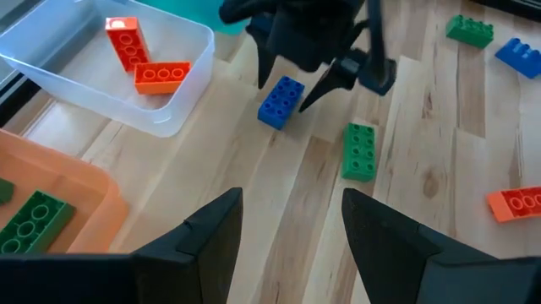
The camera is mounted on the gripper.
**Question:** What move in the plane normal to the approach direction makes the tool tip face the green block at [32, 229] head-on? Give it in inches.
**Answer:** Left 8.8 in / down 3.5 in.

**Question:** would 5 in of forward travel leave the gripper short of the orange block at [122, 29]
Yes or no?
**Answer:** Yes.

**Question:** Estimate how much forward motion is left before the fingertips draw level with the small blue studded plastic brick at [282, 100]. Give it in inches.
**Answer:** 9.1 in.

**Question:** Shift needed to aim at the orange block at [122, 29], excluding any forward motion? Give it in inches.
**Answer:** Left 6.7 in / up 3.2 in.

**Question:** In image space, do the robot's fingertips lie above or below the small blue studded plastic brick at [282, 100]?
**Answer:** Below.

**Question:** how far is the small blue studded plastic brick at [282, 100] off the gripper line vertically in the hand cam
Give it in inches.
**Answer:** Up 0.2 in.

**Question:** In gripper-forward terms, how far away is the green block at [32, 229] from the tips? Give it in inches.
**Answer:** 4.1 in.

